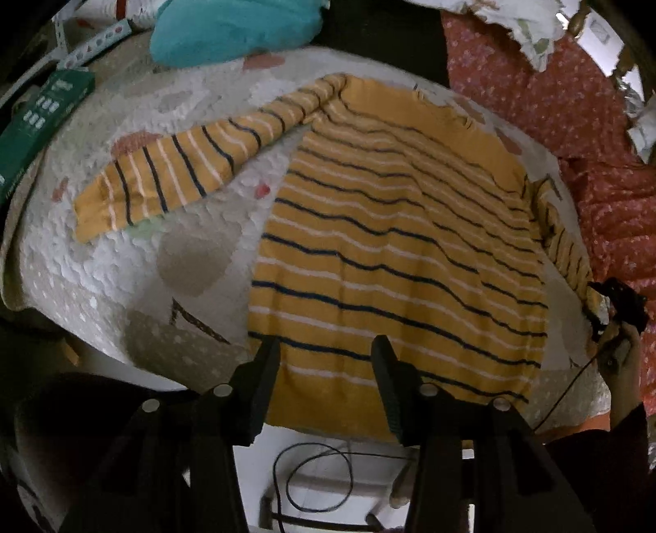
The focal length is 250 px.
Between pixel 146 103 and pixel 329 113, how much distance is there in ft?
1.049

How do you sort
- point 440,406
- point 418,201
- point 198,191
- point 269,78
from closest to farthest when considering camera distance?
point 440,406 → point 198,191 → point 418,201 → point 269,78

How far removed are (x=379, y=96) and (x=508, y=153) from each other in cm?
27.6

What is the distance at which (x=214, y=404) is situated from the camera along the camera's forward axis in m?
0.067

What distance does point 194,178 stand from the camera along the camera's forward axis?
22.5 cm

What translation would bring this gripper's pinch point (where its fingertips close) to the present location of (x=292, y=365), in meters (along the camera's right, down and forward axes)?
(-0.027, 0.039, 0.063)

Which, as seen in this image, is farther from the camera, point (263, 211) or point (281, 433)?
point (281, 433)

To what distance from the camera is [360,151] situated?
28.4 cm

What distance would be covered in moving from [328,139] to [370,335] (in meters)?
0.238

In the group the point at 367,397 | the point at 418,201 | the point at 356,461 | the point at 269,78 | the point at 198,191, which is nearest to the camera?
the point at 367,397

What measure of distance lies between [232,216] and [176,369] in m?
0.165

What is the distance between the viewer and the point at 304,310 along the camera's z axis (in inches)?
8.17

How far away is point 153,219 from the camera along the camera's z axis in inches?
8.27

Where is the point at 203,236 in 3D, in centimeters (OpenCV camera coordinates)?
(-11.5, -3.5, 21.7)

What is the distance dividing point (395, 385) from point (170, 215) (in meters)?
0.246

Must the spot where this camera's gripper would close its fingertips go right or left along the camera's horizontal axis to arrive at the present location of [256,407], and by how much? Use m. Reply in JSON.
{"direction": "left", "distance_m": 0.024}

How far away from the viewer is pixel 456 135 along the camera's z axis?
34.2cm

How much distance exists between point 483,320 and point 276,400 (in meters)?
0.220

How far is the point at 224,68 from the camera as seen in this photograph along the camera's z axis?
33.3 centimetres

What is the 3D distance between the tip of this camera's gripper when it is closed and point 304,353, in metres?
0.075

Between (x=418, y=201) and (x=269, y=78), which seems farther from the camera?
(x=269, y=78)

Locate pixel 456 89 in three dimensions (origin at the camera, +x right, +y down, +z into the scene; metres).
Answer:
(0.341, -0.482, 0.457)

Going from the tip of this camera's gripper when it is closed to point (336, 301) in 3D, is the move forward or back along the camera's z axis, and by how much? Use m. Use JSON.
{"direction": "forward", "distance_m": 0.082}

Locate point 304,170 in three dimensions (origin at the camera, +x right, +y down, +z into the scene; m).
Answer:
(-0.024, -0.113, 0.260)

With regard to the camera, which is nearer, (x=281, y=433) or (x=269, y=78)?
(x=269, y=78)

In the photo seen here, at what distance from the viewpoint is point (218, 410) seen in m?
0.065

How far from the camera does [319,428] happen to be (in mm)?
186
